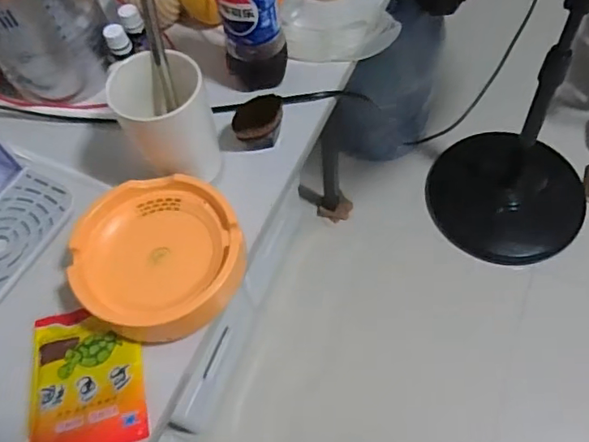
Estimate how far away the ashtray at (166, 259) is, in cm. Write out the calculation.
Endpoints: (68, 259), (246, 259)
True size ≈ 15.4 cm
Size in pixels = 246 - 68 = 178 px
Focal length ≈ 530 px
Depth = focal length * true size / size in pixels = 530 * 15.4 / 178 = 45.9 cm
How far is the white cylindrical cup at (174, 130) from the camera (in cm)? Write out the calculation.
Endpoints: (166, 50), (166, 175)
True size ≈ 11.4 cm
Size in pixels = 175 - 50 = 125 px
Depth = focal length * true size / size in pixels = 530 * 11.4 / 125 = 48.3 cm
